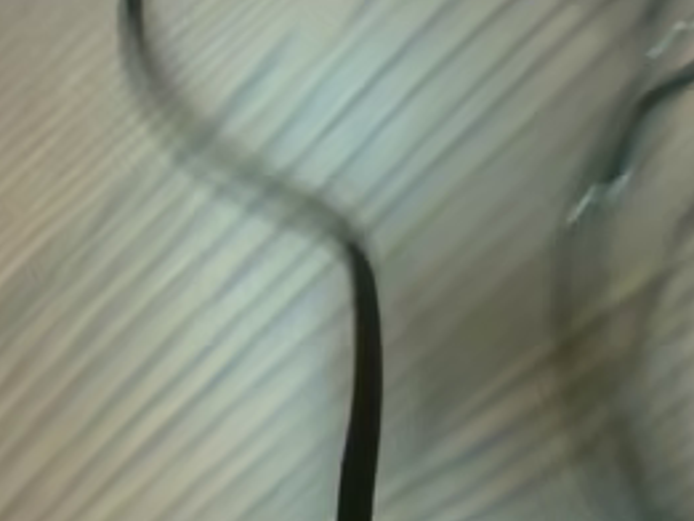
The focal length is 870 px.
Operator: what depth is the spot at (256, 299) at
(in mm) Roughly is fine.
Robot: From the viewpoint of this photo, the spot at (256, 299) is 263 millimeters away.
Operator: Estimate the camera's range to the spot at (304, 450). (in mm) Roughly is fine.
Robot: The range from the camera to the spot at (304, 450) is 264 millimeters.
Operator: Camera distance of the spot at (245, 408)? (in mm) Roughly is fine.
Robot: The spot at (245, 408) sits 265 millimeters from the camera.
